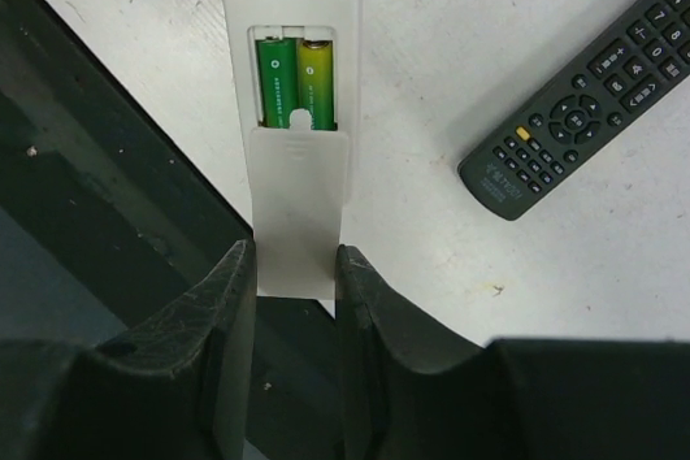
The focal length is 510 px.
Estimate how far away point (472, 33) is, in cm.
28.0
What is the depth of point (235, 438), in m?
0.096
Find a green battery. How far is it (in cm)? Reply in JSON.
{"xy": [315, 55], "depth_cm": 12.3}
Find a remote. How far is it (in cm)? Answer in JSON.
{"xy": [669, 33], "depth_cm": 25.0}
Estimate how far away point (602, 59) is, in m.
0.257
